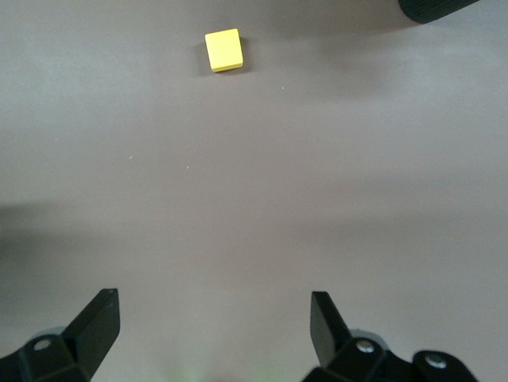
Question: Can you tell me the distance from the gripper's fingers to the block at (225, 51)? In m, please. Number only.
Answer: 0.408

